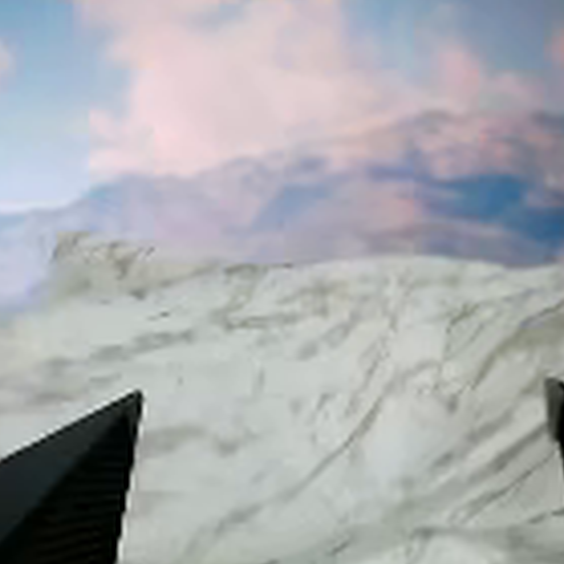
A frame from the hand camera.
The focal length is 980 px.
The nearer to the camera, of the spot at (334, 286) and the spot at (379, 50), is the spot at (334, 286).
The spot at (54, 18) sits 0.568m from the camera.
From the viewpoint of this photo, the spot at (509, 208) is 0.600m away.
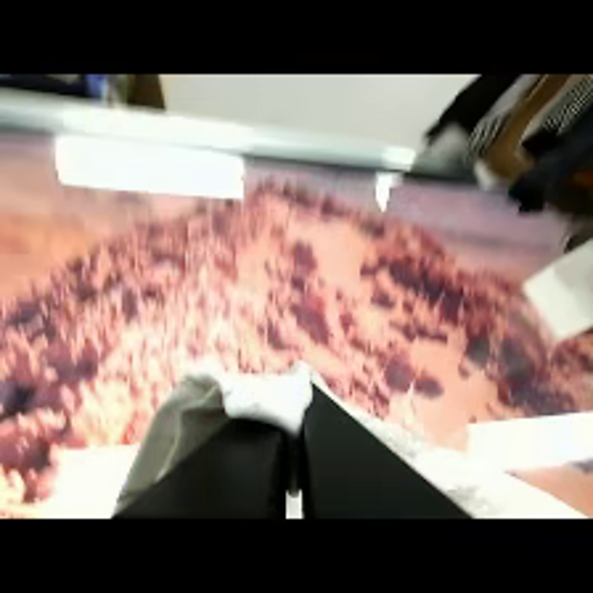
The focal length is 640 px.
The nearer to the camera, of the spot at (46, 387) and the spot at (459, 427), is the spot at (46, 387).
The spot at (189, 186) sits 0.997m from the camera.
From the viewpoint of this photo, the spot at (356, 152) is 1.203m away.
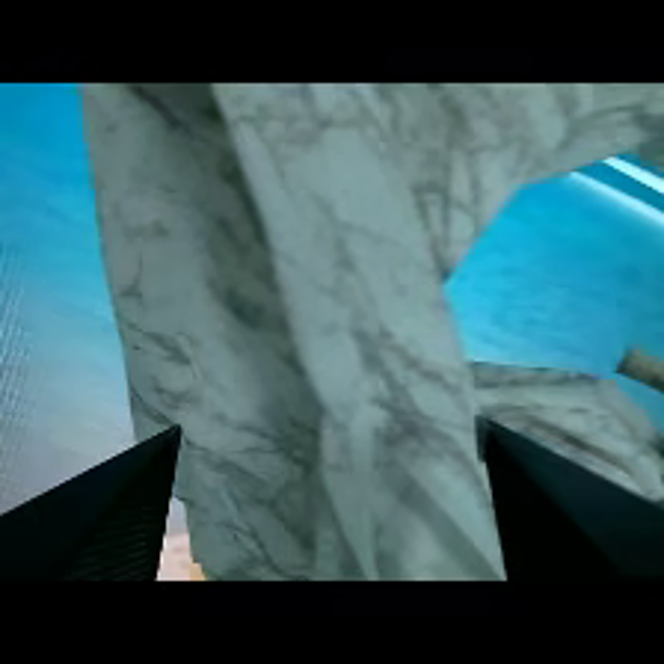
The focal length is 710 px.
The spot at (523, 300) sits 0.334m from the camera.
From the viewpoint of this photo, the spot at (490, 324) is 0.334m away.
